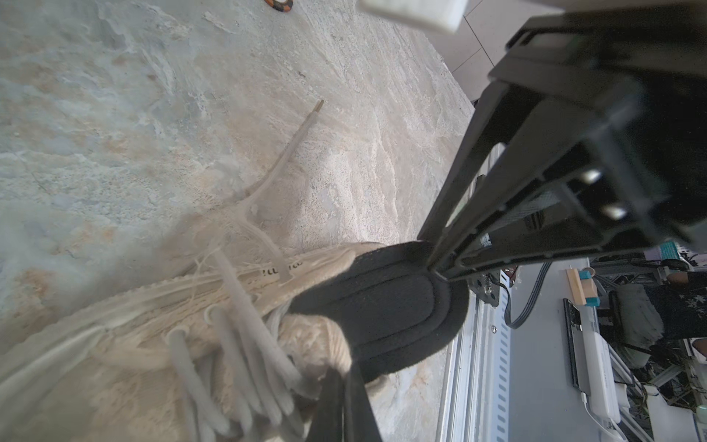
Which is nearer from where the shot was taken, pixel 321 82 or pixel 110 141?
pixel 110 141

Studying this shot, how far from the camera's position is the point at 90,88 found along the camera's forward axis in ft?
0.47

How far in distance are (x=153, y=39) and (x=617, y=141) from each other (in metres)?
0.25

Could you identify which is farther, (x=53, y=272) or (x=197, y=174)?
(x=197, y=174)

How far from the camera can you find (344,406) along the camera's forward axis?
7.3 cm

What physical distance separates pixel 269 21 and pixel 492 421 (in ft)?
1.54

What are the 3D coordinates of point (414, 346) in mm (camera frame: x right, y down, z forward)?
(40, 59, 137)

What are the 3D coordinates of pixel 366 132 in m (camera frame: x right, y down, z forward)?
(0.027, -0.105, 0.279)

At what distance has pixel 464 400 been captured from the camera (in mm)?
272

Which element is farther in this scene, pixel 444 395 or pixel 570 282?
pixel 570 282

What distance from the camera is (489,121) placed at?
4.63 inches

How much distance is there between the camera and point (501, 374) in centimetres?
32.2

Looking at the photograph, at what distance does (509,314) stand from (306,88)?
397 mm

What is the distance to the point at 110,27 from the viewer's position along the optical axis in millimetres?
157

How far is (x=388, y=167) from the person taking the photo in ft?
0.94

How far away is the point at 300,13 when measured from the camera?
26.0cm

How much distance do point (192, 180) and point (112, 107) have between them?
0.06m

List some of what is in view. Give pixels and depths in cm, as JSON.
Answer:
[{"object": "insole", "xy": [382, 305], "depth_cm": 13.4}]
